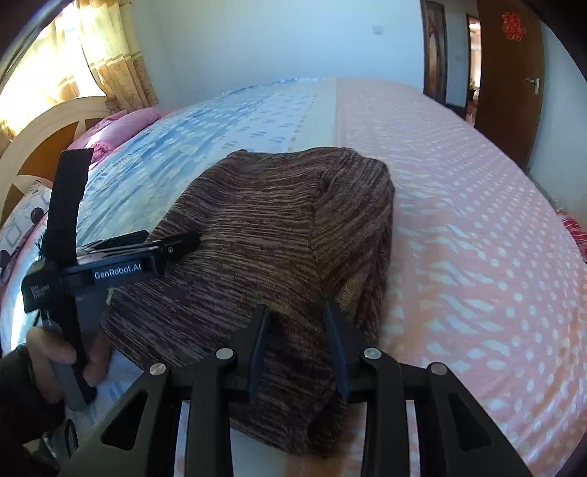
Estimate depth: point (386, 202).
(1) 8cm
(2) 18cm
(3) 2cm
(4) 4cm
2
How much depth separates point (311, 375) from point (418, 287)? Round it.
4cm.
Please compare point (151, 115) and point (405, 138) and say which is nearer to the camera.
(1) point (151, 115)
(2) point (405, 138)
2
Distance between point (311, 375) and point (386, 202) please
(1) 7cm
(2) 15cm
2
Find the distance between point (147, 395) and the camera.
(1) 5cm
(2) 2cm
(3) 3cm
1
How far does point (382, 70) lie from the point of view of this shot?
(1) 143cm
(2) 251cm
1
